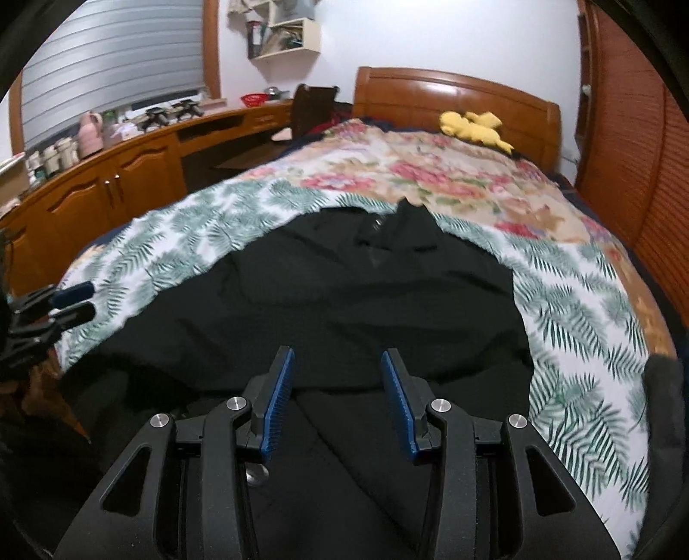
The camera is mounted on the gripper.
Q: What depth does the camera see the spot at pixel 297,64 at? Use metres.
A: 1.602 m.
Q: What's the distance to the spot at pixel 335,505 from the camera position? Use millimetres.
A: 148 mm.
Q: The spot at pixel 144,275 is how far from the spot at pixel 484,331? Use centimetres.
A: 52.5 cm.
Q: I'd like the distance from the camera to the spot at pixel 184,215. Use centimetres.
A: 58.3 cm.
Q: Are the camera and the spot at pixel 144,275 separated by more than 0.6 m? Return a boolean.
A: False
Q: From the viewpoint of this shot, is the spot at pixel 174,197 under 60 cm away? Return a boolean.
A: False
